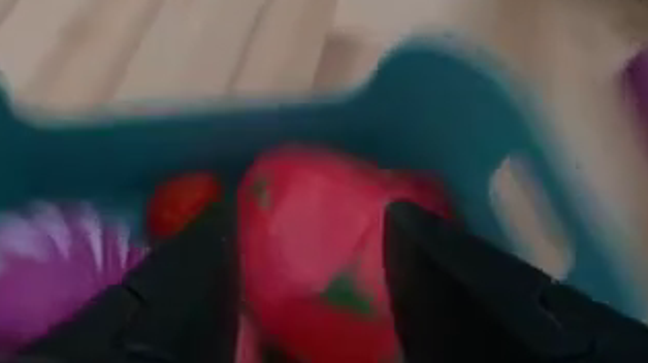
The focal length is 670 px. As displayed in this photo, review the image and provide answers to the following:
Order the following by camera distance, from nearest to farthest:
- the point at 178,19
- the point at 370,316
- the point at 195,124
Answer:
1. the point at 370,316
2. the point at 195,124
3. the point at 178,19

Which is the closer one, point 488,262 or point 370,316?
point 488,262

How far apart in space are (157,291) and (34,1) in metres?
0.200

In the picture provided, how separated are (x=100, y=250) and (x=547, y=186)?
0.107 meters

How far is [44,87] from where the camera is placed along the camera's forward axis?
0.214m

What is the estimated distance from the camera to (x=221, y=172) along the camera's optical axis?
7.24 inches

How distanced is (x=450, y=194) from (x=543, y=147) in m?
0.027

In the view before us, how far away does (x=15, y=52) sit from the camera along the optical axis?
0.718 feet

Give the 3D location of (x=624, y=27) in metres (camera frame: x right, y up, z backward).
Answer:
(0.132, 0.069, -0.305)

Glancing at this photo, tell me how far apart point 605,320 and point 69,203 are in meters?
0.141

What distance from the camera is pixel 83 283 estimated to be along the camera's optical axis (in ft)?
0.443

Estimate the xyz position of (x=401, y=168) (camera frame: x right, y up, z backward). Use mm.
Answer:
(21, 4, -190)

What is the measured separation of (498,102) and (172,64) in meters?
0.115

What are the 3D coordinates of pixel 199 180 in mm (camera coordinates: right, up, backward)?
(-34, 0, -178)

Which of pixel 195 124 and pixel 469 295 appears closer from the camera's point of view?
pixel 469 295

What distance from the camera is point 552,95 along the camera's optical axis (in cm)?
26.9

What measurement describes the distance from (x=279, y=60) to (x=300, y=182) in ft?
0.302

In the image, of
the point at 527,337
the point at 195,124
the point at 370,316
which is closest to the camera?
the point at 527,337

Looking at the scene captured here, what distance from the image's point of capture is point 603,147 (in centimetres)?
25.9

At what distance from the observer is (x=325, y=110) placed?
7.36 inches

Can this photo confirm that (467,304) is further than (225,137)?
No

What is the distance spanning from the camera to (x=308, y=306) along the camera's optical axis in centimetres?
15.0

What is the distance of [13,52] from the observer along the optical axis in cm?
21.9
